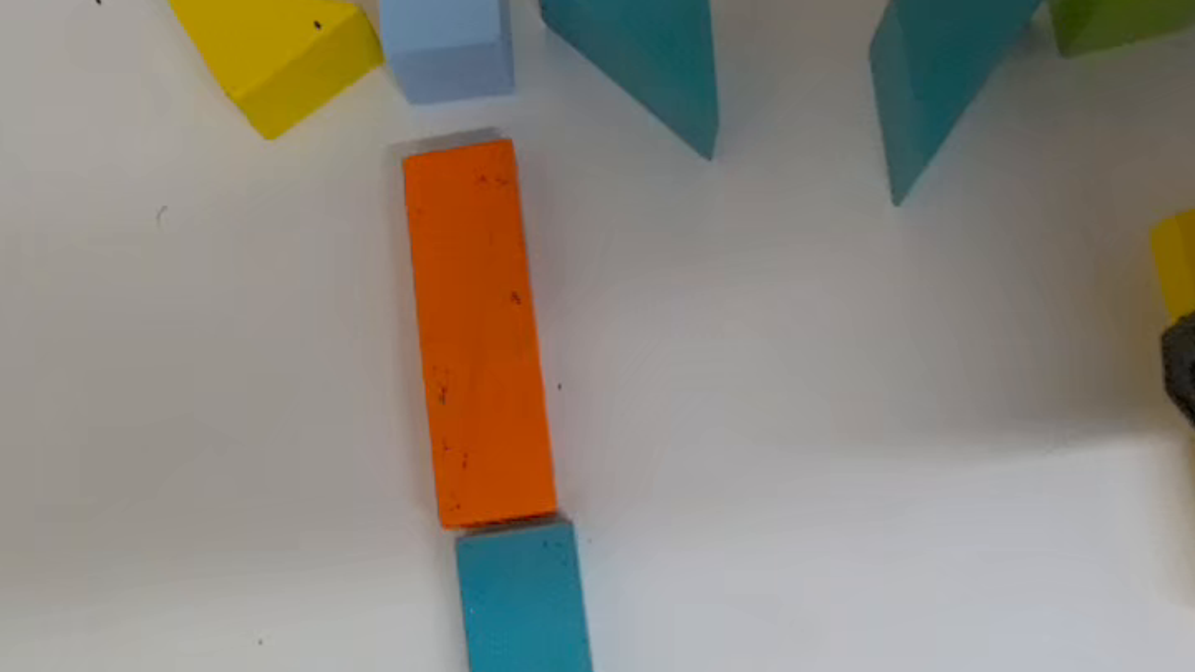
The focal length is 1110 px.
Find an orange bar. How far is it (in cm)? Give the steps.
Position in the image: (463, 193)
Edges: (455, 148), (500, 524)
Size in the image = sqrt((500 - 455)^2 + (524 - 148)^2) = 379 px
Physical size: about 8.9 cm
Depth = focal length * physical size / size in the image = 1110 * 8.9 / 379 = 26.1 cm
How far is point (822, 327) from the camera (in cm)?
27.8
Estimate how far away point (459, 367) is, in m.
0.273
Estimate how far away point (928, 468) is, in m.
0.271
